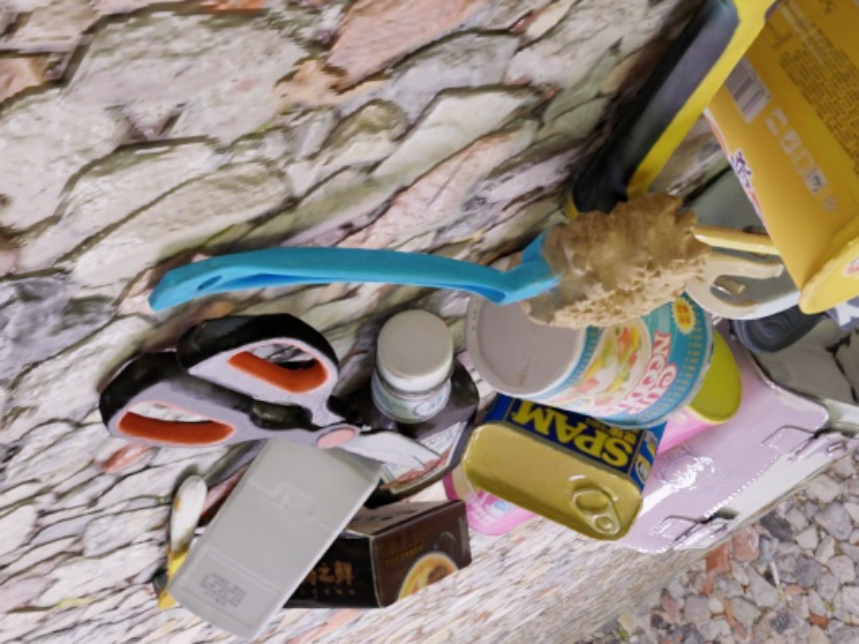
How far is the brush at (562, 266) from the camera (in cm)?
60.2
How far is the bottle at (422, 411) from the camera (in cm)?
78.2
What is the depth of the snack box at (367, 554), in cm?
86.3
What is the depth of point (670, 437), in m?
0.91
